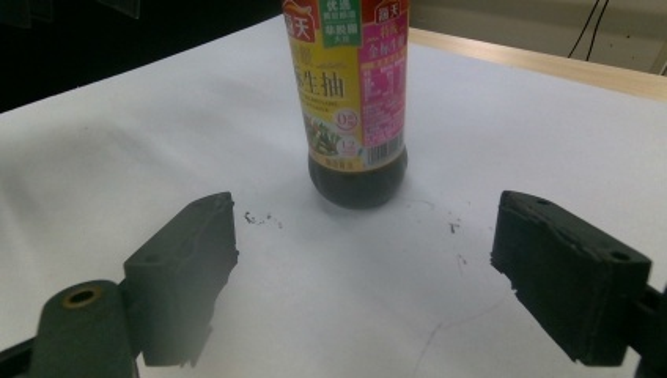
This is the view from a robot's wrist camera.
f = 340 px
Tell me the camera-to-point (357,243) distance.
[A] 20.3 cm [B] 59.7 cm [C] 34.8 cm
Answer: A
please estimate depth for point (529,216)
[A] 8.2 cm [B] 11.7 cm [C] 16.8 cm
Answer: A
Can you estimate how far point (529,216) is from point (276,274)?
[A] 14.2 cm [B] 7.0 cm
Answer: A
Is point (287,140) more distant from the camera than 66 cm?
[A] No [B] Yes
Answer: A
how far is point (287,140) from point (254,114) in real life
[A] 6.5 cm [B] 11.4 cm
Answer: A
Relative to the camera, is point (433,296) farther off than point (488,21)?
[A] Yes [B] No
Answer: B
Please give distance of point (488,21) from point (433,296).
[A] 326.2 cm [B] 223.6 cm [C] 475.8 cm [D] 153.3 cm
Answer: D
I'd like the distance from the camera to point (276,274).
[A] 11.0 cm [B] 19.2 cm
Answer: B
